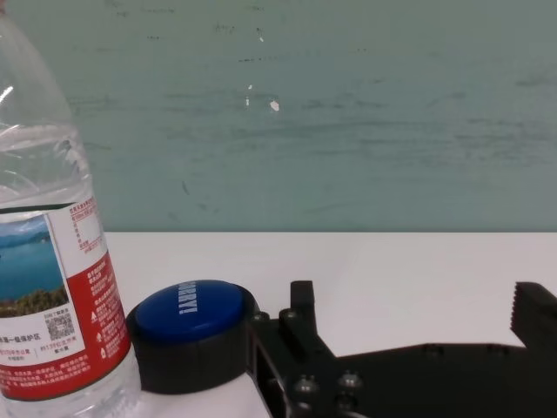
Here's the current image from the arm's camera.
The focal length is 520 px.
please estimate depth for the spot at <251, 149>
Answer in cm. No need to be exact. Write numbers in words. -> Fifty centimetres.
Tell me the depth offset from the spot at <30, 351> to the spot at <506, 230>. Answer in cm. No need to be exact. Write numbers in words. -> Twenty-four centimetres.
Are the camera and the spot at <16, 293> separated by more than 10 centimetres? Answer yes or no. -> Yes.
Kindly provide the distance between the spot at <442, 165> and the spot at <305, 375>. Answer in cm. No need to be exact. Write numbers in words. -> Thirty-eight centimetres.
